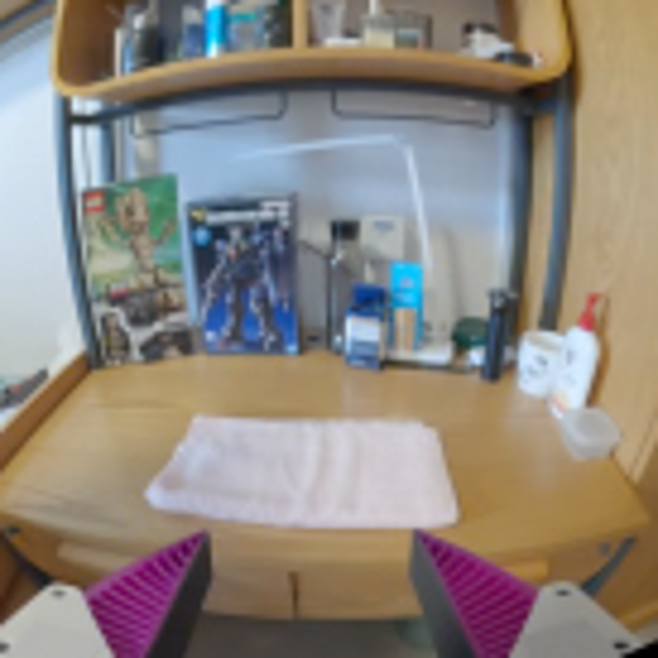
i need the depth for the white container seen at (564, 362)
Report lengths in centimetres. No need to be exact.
58 cm
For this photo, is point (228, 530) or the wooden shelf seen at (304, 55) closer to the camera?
point (228, 530)
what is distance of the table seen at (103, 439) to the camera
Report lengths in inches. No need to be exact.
22 in
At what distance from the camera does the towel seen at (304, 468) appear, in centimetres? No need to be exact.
50 cm
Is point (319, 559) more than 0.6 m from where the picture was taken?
no
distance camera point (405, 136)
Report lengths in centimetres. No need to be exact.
81 cm
